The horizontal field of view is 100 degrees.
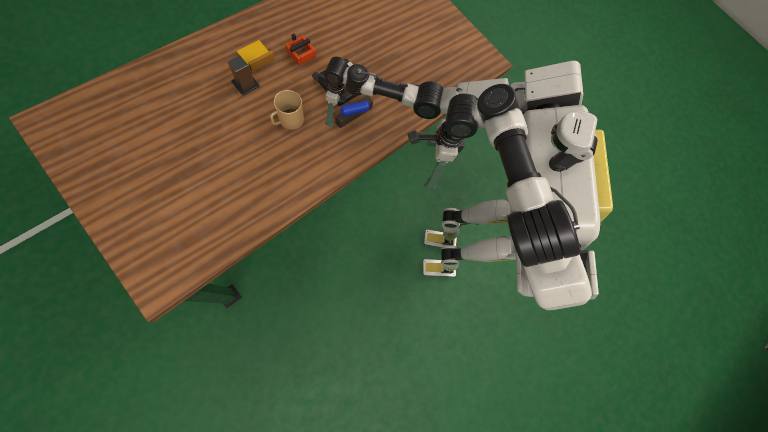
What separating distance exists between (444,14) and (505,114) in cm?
142.0

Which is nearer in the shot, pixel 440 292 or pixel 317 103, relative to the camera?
pixel 317 103

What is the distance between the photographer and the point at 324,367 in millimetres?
1939

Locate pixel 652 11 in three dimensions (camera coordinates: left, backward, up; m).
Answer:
(-2.670, -3.252, 2.033)

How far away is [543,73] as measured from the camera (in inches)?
39.21

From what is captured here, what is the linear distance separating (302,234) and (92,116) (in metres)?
1.16

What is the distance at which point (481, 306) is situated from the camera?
2178 mm

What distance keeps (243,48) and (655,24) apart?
152.79 inches

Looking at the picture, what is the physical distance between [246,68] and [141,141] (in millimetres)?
518

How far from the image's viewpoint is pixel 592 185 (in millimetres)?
842

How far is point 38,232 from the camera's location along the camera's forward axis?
191.2 cm

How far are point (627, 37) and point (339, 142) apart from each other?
10.792 ft

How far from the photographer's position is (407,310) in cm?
210.0

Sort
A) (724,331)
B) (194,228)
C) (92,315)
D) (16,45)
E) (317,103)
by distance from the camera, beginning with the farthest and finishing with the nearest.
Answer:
1. (724,331)
2. (16,45)
3. (92,315)
4. (317,103)
5. (194,228)

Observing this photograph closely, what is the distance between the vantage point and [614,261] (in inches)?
95.12

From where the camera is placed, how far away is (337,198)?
2.24m

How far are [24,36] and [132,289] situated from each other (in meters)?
2.40

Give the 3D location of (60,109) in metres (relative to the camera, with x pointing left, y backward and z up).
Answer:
(1.301, -1.316, 0.428)

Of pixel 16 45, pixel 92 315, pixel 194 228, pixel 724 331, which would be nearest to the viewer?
pixel 194 228

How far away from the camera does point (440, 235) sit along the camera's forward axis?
2225 millimetres

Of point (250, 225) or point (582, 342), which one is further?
point (582, 342)

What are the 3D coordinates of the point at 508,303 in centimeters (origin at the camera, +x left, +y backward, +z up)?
(-84.1, -221.0, -59.1)

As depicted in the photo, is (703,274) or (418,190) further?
(703,274)
